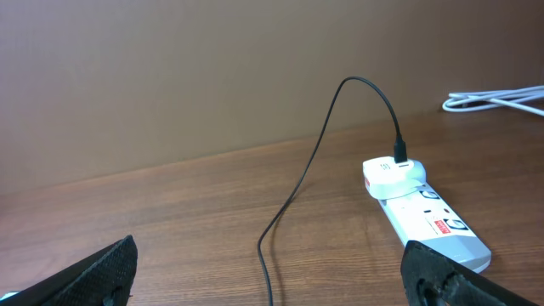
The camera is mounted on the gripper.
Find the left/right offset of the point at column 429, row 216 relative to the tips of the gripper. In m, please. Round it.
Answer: 0.17 m to the right, more or less.
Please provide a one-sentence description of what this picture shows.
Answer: A black cable runs across a brown wood-grain surface to a white device, with a white cable lying at the right and dark gripper fingers visible at the lower edges.
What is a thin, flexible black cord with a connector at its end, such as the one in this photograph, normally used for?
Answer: Carrying electrical power or data
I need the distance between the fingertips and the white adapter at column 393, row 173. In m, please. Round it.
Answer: The fingertips are 0.28 m from the white adapter at column 393, row 173.
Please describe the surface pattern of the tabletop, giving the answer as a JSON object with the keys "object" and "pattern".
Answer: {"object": "tabletop", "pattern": "wood grain"}
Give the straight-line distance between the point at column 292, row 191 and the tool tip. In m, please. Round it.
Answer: Something like 0.35 m.
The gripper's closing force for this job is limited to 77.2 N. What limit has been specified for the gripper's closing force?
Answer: 77.2 N
